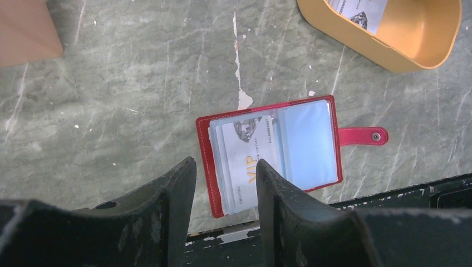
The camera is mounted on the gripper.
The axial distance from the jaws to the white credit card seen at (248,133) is 70 millimeters.
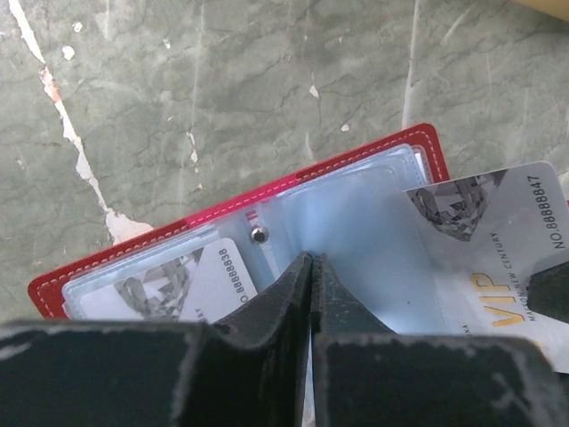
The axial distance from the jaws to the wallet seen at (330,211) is 11 millimeters.
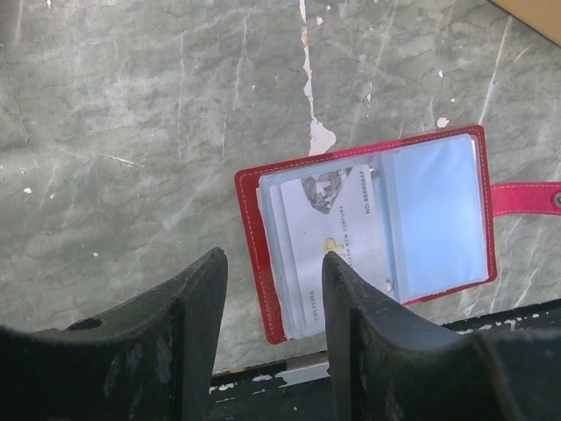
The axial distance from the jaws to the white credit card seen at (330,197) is 58 millimeters.
